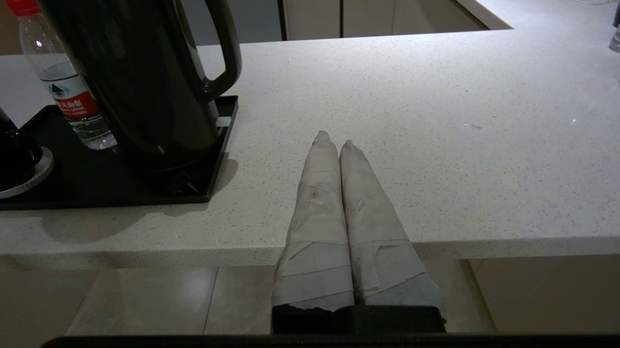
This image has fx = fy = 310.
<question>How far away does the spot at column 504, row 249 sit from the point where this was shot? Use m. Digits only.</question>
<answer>0.327</answer>
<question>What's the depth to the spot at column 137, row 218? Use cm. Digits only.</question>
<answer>36.7</answer>
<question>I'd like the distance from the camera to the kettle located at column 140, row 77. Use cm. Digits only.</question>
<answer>32.4</answer>
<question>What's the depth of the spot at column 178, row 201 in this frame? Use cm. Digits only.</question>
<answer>37.1</answer>
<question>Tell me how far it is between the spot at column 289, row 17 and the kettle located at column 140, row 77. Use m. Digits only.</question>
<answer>1.748</answer>
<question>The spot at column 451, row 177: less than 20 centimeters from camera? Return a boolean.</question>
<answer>false</answer>
